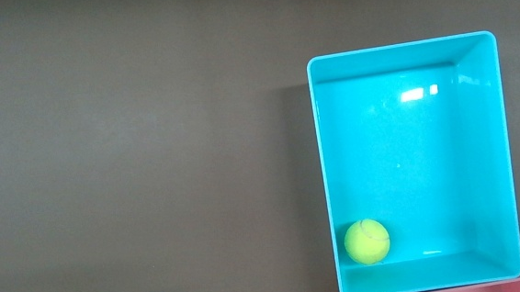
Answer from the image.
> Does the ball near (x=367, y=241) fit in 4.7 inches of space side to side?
Yes.
